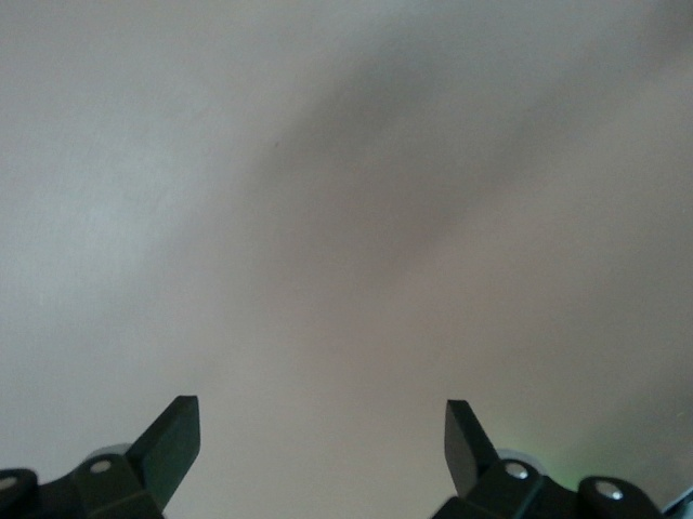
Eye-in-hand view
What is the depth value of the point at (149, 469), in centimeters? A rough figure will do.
11 cm
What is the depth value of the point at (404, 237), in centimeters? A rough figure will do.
42 cm
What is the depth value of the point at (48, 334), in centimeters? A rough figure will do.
37 cm
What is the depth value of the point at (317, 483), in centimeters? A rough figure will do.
50 cm
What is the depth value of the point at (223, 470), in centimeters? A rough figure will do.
46 cm
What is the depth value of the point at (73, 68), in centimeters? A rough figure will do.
31 cm
